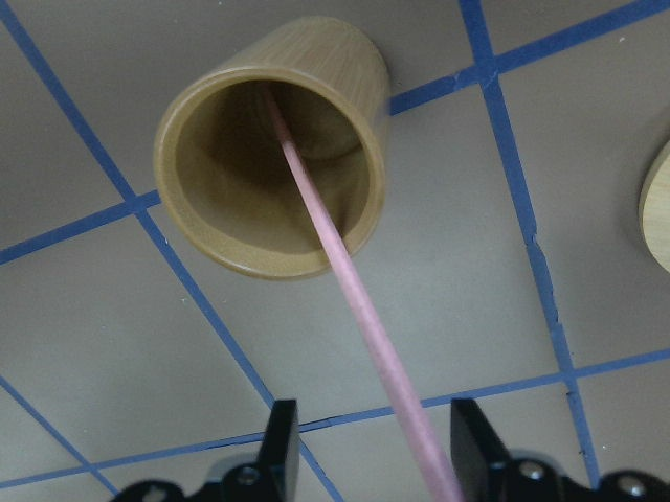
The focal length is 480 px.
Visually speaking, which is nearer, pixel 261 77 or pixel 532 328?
pixel 261 77

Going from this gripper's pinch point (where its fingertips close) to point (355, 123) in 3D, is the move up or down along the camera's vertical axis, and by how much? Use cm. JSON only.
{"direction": "up", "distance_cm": 10.0}

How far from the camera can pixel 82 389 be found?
436 mm

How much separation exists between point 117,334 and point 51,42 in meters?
0.222

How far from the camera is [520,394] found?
0.374 m

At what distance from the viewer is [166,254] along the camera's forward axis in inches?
13.63

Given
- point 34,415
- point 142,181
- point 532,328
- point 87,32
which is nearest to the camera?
point 87,32

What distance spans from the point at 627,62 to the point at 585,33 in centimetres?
2.7

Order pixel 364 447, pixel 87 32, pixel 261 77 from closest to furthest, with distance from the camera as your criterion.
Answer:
pixel 261 77
pixel 87 32
pixel 364 447

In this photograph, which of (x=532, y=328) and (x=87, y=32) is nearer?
(x=87, y=32)

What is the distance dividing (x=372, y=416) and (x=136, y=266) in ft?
0.738

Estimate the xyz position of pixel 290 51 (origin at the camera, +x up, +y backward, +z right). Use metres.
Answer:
(0.068, -0.167, -0.018)

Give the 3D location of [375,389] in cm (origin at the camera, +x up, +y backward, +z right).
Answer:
(-11.4, -39.0, 2.8)

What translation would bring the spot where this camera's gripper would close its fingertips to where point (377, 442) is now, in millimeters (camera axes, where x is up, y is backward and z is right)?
(-111, -265, 21)

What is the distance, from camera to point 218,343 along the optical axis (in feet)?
1.265

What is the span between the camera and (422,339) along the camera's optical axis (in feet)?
1.172

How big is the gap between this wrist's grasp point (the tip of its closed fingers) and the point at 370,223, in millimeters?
70

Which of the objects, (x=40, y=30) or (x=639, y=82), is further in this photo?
(x=40, y=30)

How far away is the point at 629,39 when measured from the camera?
242 mm

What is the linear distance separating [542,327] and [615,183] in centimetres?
11.2

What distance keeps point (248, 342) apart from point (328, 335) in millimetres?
65

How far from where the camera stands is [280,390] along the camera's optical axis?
0.405m

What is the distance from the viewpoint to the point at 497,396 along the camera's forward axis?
0.378m

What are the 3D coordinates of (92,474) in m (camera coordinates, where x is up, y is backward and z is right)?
(-0.239, -0.507, -0.262)

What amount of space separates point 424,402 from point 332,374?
7.8 centimetres

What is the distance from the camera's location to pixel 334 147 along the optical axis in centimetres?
27.8

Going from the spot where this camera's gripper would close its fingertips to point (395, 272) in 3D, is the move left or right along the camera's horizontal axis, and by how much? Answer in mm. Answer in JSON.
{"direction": "right", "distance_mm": 26}
